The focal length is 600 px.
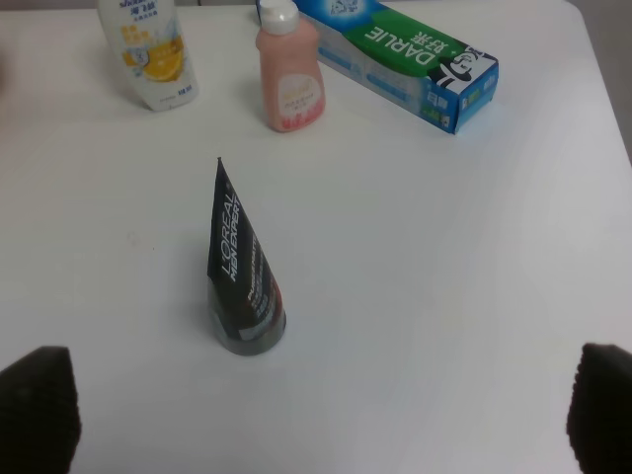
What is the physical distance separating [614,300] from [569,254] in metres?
0.04

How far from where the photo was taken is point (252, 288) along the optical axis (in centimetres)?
34.2

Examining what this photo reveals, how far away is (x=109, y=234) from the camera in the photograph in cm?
46.8

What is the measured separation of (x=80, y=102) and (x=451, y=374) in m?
0.42

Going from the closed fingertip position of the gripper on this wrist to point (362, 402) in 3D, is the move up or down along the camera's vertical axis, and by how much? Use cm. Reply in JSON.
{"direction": "down", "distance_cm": 7.2}

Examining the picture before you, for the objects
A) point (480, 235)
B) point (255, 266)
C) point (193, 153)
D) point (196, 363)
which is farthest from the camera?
point (193, 153)

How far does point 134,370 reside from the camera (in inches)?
15.62

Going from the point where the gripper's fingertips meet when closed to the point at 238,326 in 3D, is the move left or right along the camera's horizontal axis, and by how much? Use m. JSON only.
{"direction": "left", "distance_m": 0.051}

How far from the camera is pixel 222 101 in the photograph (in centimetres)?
55.7

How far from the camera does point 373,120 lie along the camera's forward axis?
1.735 feet

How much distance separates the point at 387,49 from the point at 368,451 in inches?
12.87

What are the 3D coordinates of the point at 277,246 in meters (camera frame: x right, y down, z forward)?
(-0.030, 0.006, 0.453)

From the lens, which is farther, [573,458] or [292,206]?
[292,206]

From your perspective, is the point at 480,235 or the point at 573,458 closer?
the point at 573,458

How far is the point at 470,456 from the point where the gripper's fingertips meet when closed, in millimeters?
266

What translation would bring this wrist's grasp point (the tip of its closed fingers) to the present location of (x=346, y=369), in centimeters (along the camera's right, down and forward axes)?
(1.5, 5.5, 26.9)

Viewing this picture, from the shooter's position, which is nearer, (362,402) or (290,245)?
(362,402)

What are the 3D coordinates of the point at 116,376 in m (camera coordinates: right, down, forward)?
(-0.132, 0.090, 0.395)

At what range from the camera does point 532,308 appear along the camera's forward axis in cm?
41.0

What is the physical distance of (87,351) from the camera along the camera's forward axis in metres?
0.41

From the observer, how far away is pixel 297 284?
431 millimetres

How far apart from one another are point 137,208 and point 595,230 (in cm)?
35.1

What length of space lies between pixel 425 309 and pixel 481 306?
38 mm

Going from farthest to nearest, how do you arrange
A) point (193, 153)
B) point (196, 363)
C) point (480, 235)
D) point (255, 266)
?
point (193, 153), point (480, 235), point (196, 363), point (255, 266)

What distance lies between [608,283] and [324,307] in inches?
7.74

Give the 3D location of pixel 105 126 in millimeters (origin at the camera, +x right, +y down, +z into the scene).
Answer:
(-191, -100, 544)

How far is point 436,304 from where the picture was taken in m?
0.41
